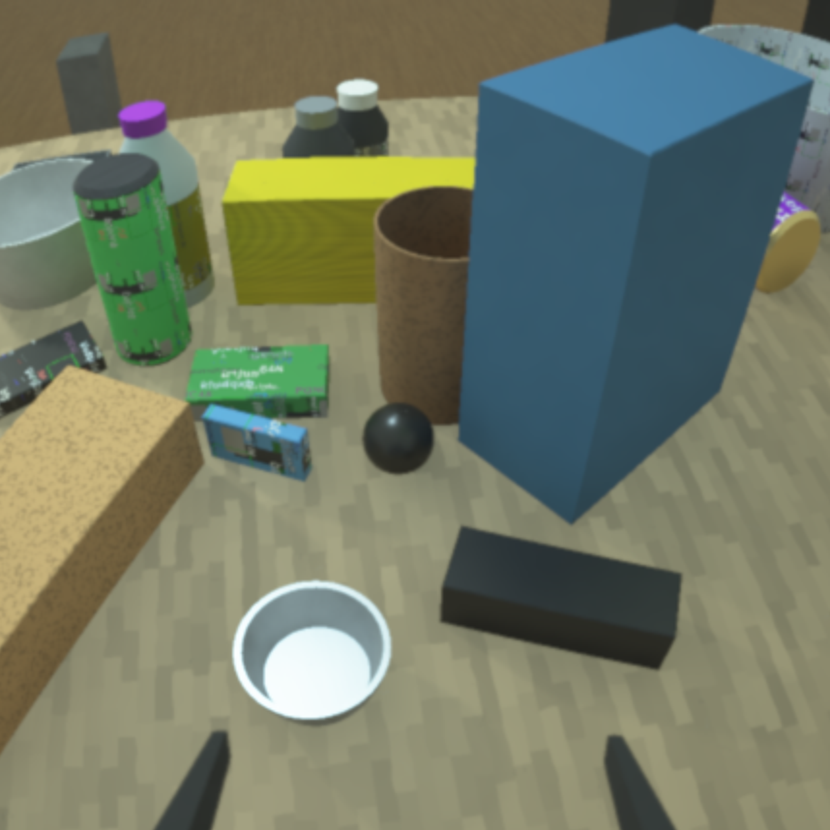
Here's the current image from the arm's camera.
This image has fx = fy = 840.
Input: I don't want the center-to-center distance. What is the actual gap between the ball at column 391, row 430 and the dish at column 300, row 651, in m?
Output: 0.087m
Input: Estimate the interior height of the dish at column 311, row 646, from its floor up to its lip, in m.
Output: 0.025m
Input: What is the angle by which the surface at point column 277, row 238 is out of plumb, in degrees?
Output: 0°
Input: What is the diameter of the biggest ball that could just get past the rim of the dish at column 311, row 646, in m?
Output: 0.063m
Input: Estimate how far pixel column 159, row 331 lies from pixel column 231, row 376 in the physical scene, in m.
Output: 0.061m
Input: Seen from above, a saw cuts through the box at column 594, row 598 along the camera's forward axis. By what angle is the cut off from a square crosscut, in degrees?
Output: 16°
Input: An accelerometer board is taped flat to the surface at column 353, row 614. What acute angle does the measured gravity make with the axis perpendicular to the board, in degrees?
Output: 74°
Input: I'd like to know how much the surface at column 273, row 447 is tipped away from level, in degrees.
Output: 90°
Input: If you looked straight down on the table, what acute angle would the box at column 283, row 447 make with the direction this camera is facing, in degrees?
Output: 72°
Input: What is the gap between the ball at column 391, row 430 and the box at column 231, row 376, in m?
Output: 0.036m
